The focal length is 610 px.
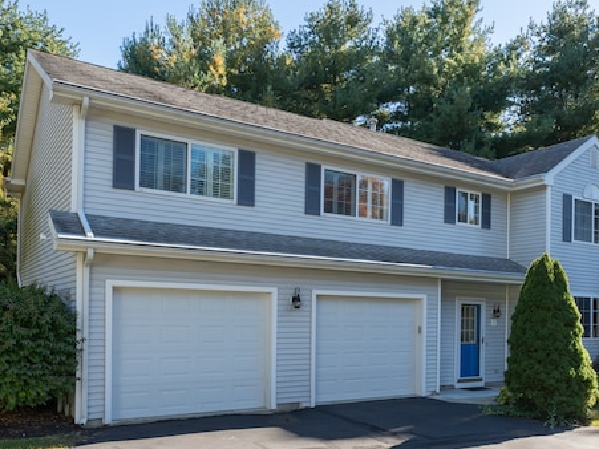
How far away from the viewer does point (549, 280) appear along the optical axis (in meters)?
10.7

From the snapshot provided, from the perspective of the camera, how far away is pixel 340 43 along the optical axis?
27.7 meters

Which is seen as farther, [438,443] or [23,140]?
[23,140]

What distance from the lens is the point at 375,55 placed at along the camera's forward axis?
1093 inches

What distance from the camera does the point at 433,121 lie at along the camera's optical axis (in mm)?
24675

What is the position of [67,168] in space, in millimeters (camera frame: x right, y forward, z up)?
(-3862, 10222, 941)

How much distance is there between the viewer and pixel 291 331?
1063 centimetres

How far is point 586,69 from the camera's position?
26.1 meters

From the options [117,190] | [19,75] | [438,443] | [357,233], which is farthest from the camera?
[19,75]

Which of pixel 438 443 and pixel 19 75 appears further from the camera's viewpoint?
pixel 19 75

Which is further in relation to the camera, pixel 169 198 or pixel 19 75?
pixel 19 75

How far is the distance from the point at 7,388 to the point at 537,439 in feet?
24.4

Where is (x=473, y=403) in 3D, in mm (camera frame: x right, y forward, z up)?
(3367, 11637, -3454)

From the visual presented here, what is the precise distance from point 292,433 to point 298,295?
262 cm

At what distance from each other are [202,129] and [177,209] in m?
1.49

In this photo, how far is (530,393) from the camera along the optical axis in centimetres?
1030

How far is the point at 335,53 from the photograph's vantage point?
27.0 m

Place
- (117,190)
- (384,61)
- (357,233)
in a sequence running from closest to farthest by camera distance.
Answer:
(117,190) → (357,233) → (384,61)

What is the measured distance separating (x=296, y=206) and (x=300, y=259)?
1.79 m

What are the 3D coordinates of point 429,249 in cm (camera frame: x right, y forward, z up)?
(301, 1393, -57)

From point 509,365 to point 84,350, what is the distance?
724 centimetres

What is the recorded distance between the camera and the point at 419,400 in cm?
1179

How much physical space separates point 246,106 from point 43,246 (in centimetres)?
513
